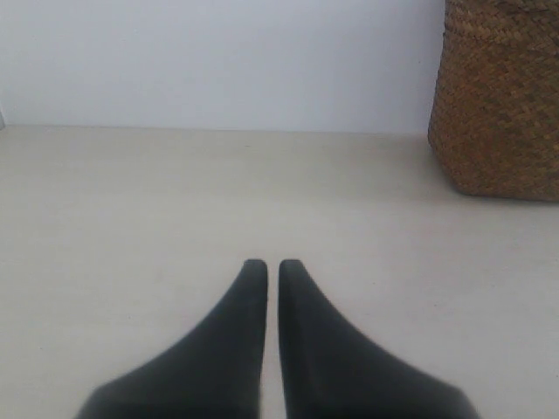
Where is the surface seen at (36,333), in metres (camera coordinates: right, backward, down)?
(-0.187, -0.336, 0.111)

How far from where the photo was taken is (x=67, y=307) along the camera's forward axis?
14.14 inches

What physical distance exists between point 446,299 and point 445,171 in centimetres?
20.8

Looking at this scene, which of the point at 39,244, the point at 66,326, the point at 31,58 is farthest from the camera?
the point at 31,58

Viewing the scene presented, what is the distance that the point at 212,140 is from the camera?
645mm

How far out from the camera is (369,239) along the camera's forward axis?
43.7 centimetres

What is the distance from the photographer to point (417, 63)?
23.87 inches

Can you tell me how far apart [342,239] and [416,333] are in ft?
0.410

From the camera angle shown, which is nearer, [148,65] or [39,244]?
[39,244]

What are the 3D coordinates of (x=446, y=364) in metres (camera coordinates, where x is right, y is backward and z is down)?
(0.121, -0.311, 0.125)

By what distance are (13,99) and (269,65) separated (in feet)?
1.368

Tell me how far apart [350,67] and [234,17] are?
177 mm

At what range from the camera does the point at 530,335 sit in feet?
1.095

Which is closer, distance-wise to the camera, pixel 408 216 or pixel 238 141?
pixel 408 216

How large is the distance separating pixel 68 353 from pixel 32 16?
20.26 inches

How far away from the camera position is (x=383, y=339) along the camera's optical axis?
330 millimetres

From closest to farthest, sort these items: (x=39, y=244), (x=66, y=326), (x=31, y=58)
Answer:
1. (x=66, y=326)
2. (x=39, y=244)
3. (x=31, y=58)

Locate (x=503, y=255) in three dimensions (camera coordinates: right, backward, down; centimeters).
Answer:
(21.6, -41.5, 6.2)

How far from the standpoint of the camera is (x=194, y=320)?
34.6 cm

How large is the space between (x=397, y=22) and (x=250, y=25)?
20.0cm

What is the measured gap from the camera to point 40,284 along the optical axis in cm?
38.4

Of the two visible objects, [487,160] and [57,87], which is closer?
[487,160]

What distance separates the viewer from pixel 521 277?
1.280 feet
